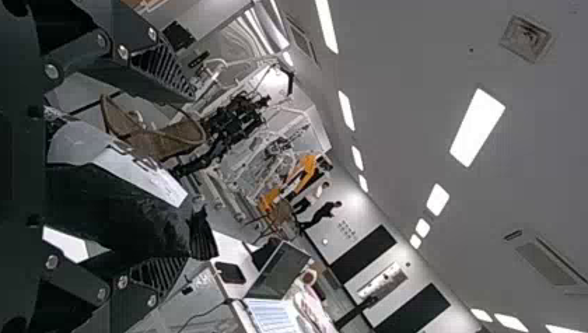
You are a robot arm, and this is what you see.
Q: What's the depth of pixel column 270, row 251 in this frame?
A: 138.6 cm
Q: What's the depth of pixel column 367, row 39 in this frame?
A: 357.3 cm
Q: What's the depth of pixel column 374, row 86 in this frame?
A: 418.8 cm
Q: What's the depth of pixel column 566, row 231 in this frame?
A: 270.7 cm
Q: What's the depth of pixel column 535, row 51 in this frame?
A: 181.7 cm
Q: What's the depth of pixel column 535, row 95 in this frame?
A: 205.3 cm
